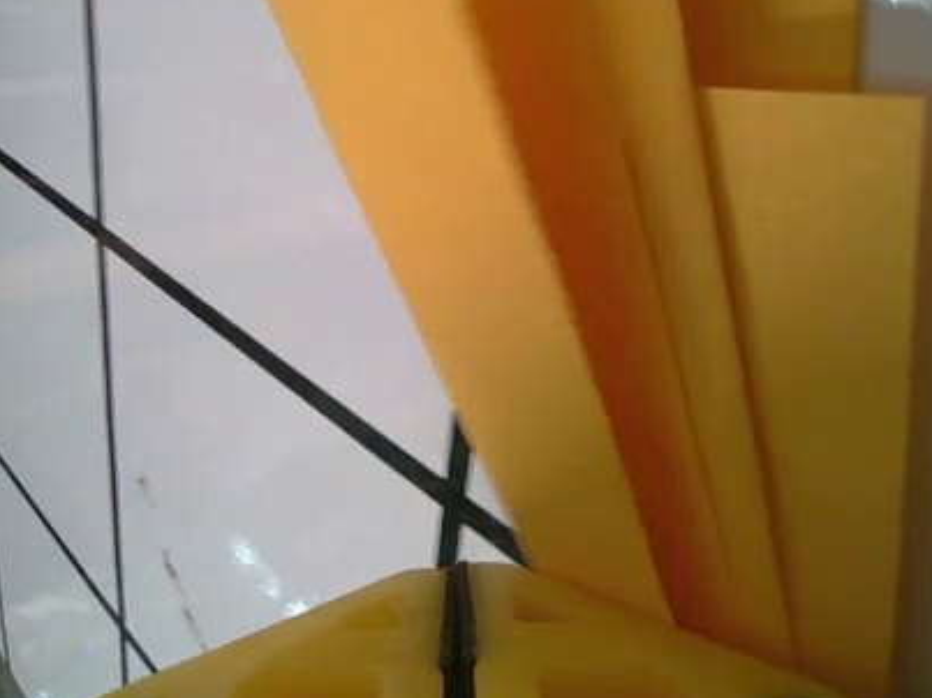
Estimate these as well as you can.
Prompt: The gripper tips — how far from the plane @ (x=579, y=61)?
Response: around 5.6 centimetres

